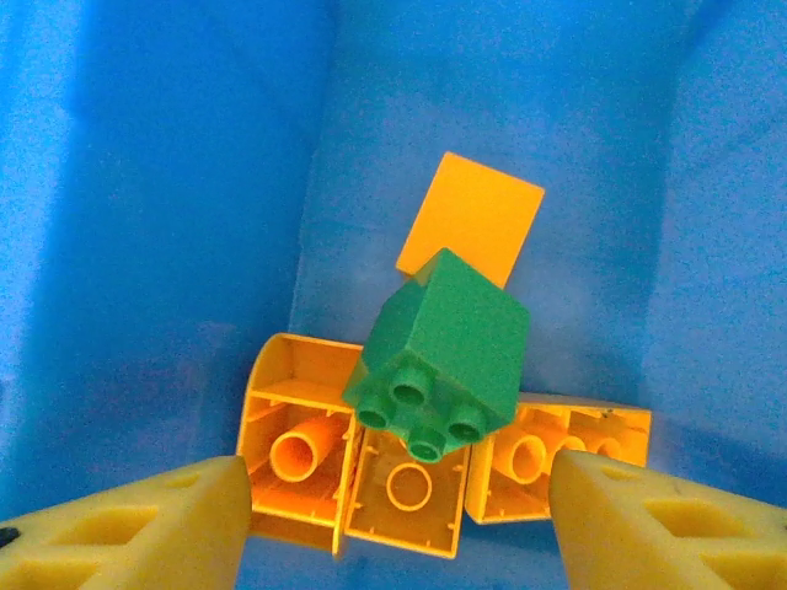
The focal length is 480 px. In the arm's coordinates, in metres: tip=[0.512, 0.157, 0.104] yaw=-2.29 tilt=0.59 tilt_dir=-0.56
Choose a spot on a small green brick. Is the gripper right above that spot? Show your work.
Small green brick: pixel (438, 369)
Going straight down, the gripper lands at: (410, 454)
Offset right in the picture ~ 0.008 m
Offset up in the picture ~ 0.021 m
Picture right, in the arm's axes = (cos(yaw), sin(yaw)) = (cos(-2.29), sin(-2.29)) = (-0.659, -0.752)
Picture up, in the arm's axes = (-sin(yaw), cos(yaw)) = (0.752, -0.659)
Move = offset right * picture right + offset up * picture up = 0.008 * (-0.659, -0.752) + 0.021 * (0.752, -0.659) = (0.011, -0.020) m
New position = tip + move = (0.512, 0.157) + (0.011, -0.020) = (0.523, 0.137) m
Distance to move = sqrt(0.011**2 + (-0.020)**2) = 0.023 m
Lined up (within 0.02 m)? 0.023 >= 0.02, so no
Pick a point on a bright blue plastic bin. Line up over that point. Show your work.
Bright blue plastic bin: pixel (217, 165)
Going straight down, the gripper lands at: (410, 454)
Offset right in the picture ~ -0.043 m
Offset up in the picture ~ 0.070 m
Picture right, in the arm's axes = (cos(yaw), sin(yaw)) = (cos(-2.29), sin(-2.29)) = (-0.659, -0.752)
Picture up, in the arm's axes = (-sin(yaw), cos(yaw)) = (0.752, -0.659)
Move = offset right * picture right + offset up * picture up = -0.043 * (-0.659, -0.752) + 0.070 * (0.752, -0.659) = (0.081, -0.014) m
New position = tip + move = (0.512, 0.157) + (0.081, -0.014) = (0.593, 0.143) m
Distance to move = sqrt(0.081**2 + (-0.014)**2) = 0.082 m
Lined up to begin with (within 0.02 m)? 0.082 >= 0.02, so no
